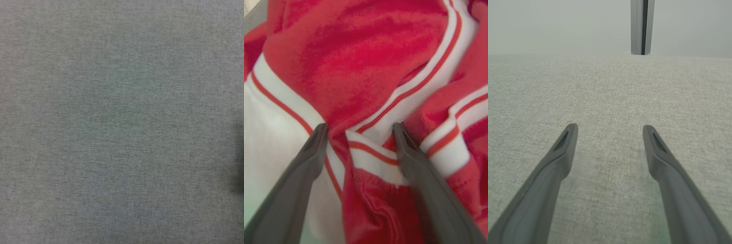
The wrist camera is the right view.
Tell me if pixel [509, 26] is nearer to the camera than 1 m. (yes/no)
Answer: Yes
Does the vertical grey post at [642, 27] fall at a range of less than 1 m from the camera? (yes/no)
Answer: Yes
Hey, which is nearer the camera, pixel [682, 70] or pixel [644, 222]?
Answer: Pixel [644, 222]
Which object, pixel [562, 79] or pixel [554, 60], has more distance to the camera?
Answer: Pixel [554, 60]
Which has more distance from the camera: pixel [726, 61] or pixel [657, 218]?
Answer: Pixel [726, 61]
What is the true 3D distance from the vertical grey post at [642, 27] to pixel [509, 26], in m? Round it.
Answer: 0.48 m
